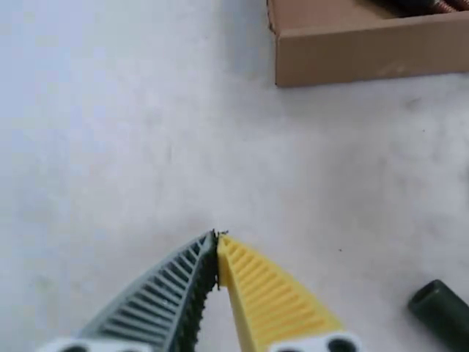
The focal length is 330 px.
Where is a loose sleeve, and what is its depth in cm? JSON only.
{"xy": [442, 312], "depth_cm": 13.1}
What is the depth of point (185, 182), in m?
0.177
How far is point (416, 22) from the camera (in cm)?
14.4
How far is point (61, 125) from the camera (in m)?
0.198
